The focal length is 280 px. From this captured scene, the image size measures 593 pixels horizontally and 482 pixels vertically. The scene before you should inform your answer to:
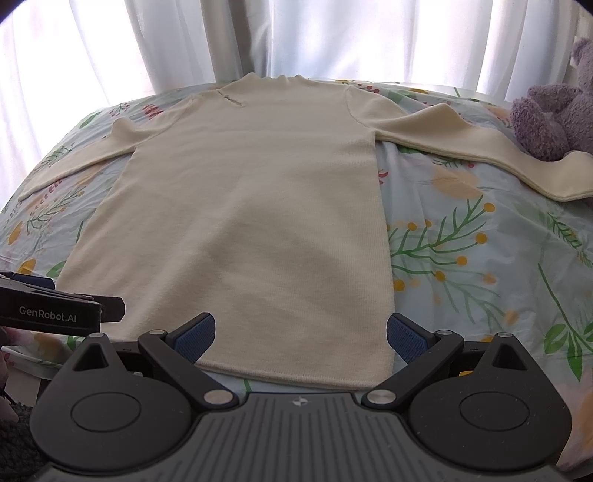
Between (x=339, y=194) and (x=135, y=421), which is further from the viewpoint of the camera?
(x=339, y=194)

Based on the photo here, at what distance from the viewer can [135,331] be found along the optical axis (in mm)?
207

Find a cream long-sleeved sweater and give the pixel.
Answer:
(252,208)

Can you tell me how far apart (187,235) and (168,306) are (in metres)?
0.084

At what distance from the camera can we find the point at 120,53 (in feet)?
1.593

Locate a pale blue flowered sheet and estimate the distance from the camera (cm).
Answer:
[463,241], 24.5 cm

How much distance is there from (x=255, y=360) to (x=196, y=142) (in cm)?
34.1

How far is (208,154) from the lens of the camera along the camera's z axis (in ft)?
1.188

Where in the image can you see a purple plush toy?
(552, 119)

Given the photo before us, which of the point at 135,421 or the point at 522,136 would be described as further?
the point at 522,136

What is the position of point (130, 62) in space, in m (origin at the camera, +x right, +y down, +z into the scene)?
(-0.466, -0.519, 0.516)

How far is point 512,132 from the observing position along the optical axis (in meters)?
0.357

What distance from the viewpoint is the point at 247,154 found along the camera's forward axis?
0.353 metres

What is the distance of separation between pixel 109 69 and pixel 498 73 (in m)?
1.028

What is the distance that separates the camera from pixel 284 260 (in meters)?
0.248

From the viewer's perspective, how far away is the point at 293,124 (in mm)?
392

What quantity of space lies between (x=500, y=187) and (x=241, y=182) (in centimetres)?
32.9

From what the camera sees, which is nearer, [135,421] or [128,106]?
[135,421]

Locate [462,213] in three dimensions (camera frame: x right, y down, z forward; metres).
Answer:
(0.177, -0.041, 0.263)

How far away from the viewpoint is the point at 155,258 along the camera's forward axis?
26.0 cm
